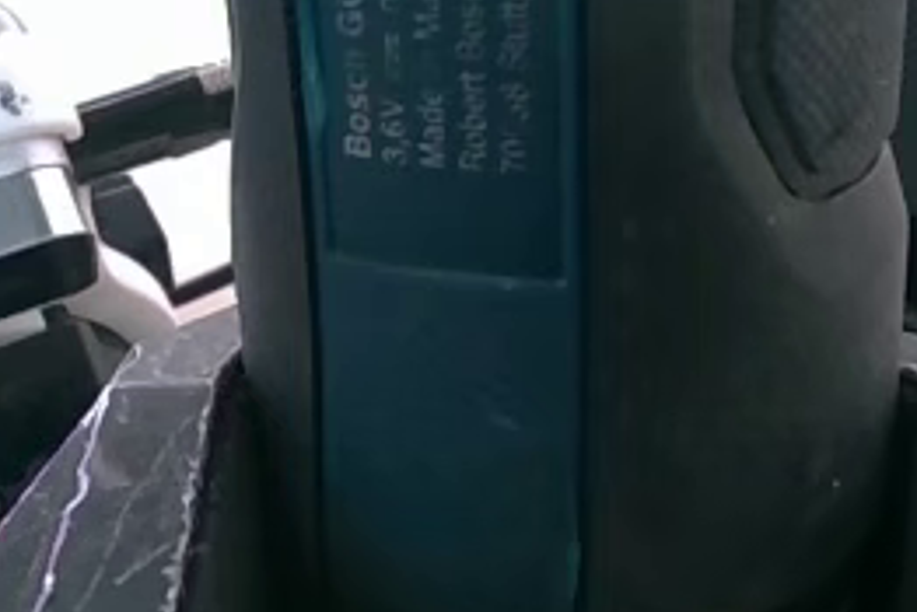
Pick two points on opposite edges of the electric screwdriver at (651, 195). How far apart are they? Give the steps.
Real size ≈ 3.4 cm
Edge pixels: (236, 195), (897, 195)
Apparent size = 897 − 236 = 661 px
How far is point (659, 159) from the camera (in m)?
0.063
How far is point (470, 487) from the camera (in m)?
0.070
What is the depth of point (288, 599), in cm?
8.2
